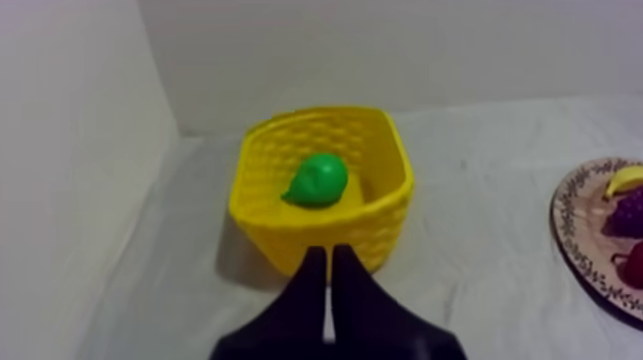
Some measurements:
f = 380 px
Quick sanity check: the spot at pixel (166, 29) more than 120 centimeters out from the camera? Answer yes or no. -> no
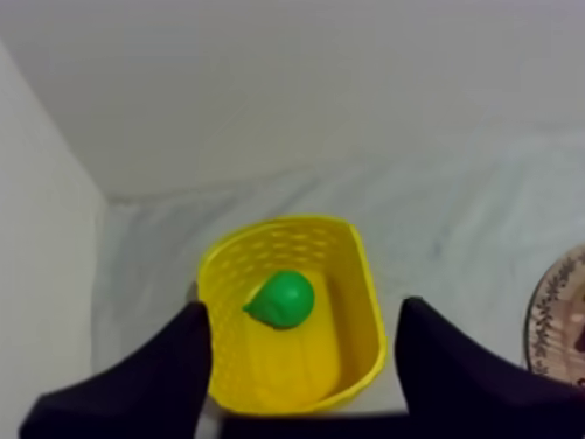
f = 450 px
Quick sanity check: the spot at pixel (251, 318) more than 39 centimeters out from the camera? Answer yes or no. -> yes
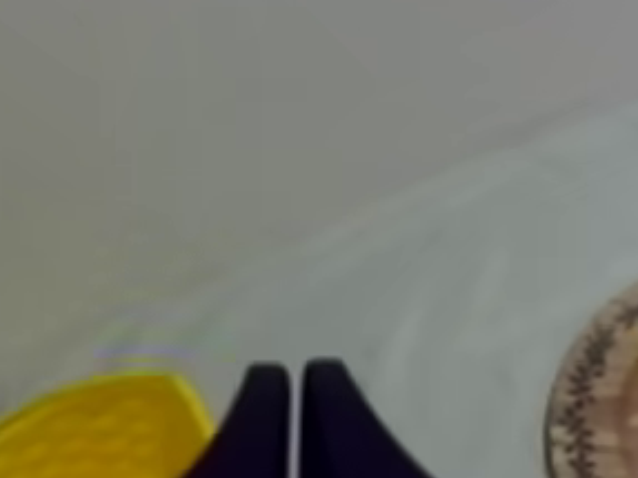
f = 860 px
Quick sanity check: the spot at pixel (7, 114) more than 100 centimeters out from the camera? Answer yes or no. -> no
